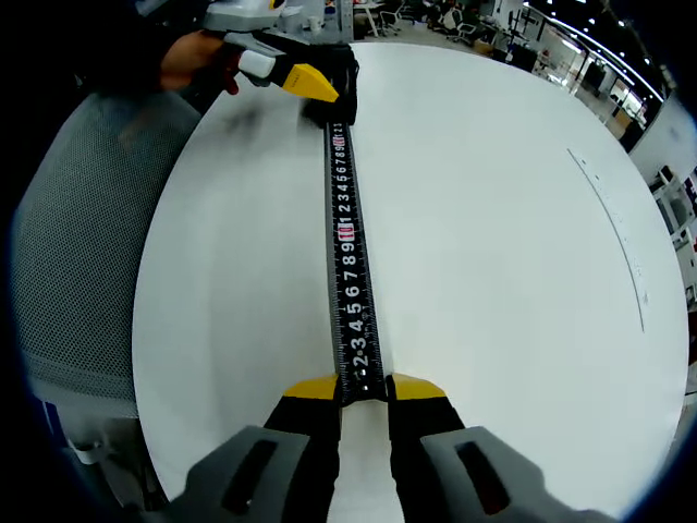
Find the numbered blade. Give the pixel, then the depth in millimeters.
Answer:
[345,263], 134 millimeters

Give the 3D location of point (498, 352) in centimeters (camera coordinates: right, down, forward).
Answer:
(9.6, 5.8, 12.8)

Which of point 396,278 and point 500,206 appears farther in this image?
point 500,206

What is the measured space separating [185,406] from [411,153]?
11.48 inches

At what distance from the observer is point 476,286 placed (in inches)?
5.73

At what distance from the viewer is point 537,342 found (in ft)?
0.416

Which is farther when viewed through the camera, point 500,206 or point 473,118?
point 473,118

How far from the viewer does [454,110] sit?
22.8 cm

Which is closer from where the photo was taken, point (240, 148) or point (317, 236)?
point (317, 236)

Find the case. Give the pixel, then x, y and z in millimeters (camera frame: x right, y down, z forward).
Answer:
(343,80), at (-12, -179, 168)

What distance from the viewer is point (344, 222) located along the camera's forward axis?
0.146 metres

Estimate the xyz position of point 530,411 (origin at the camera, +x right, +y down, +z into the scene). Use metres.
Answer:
(0.128, 0.106, 0.108)

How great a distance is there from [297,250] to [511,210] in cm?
18.4

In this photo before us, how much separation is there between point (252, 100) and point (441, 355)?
0.397 metres

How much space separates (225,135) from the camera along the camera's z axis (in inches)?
8.86

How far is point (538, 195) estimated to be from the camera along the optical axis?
17.6 cm

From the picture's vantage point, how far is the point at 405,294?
146mm

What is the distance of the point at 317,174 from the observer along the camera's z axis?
186 mm

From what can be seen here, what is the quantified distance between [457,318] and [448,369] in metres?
0.034
